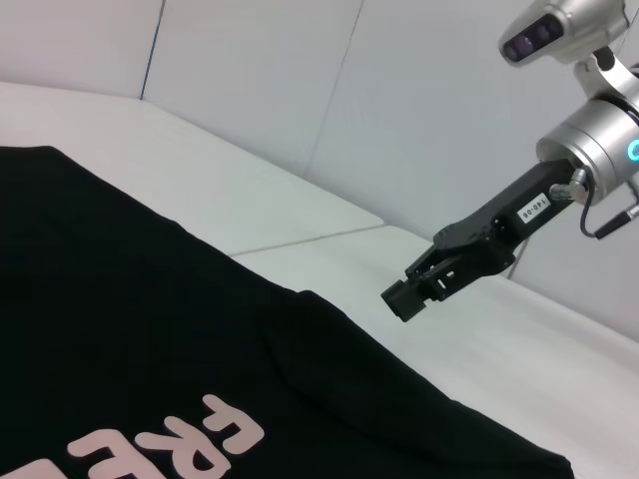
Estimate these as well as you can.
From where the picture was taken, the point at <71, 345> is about 38.2 cm away.
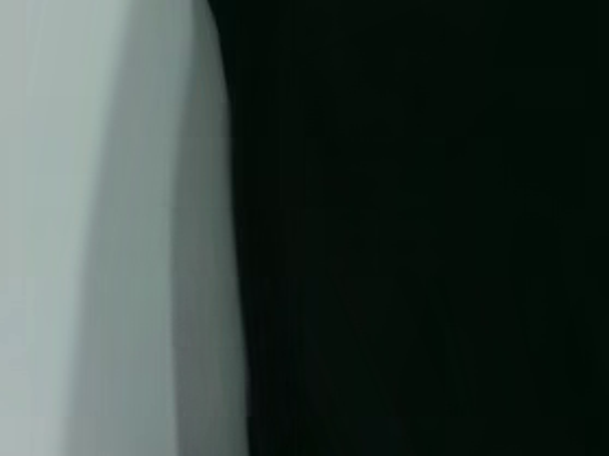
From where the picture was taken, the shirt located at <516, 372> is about 23.9 cm away.
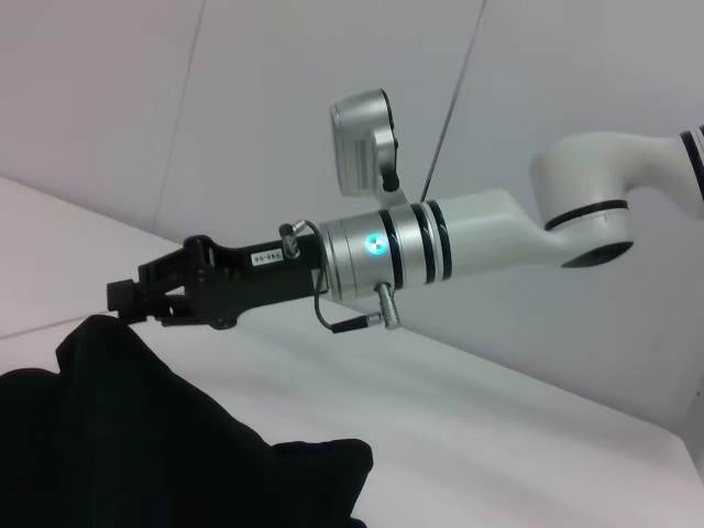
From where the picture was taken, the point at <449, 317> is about 85.6 cm away.
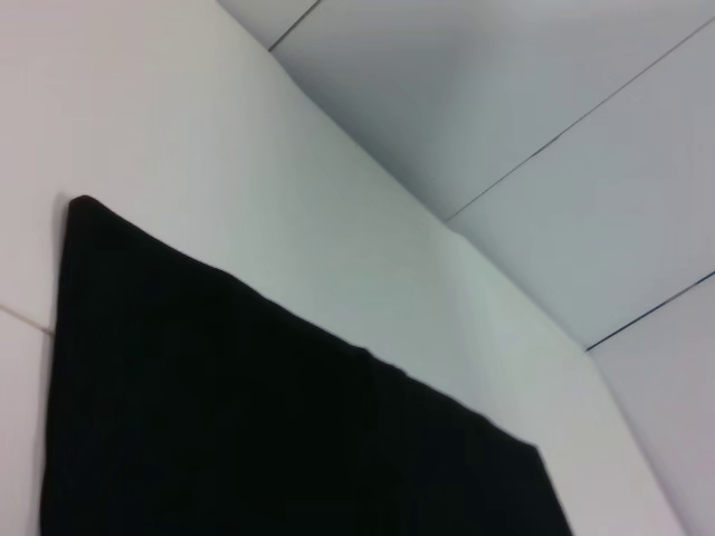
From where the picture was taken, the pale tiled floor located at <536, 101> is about 90.9 cm away.
